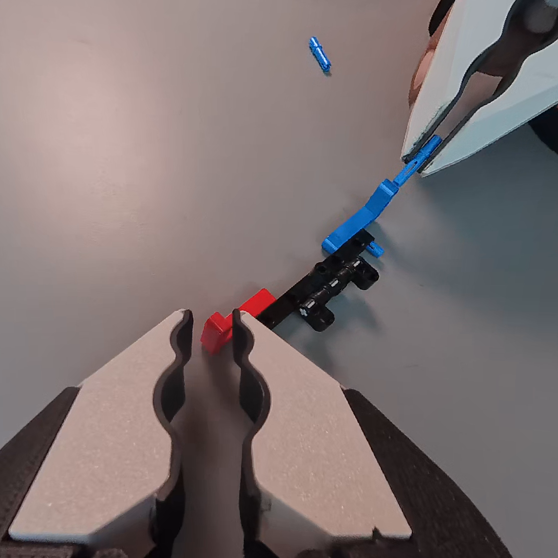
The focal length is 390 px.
Who's closer to the camera, the spot at 65,78 or the spot at 85,339?
Options: the spot at 65,78 | the spot at 85,339
-> the spot at 85,339
If I'm looking through this camera, how far away is the spot at 234,202?
Options: 101 mm | 49 mm | 208 mm
-> 208 mm
Give the depth of the spot at 239,65 relative to the camera.
Options: 261 mm | 471 mm
-> 261 mm
The spot at 320,285 is how far from the spot at 443,337?
Options: 69 mm | 17 mm | 34 mm
-> 69 mm
Distance between the spot at 234,202 and the spot at 85,339 please
Options: 53 mm | 196 mm | 101 mm | 378 mm
-> 101 mm
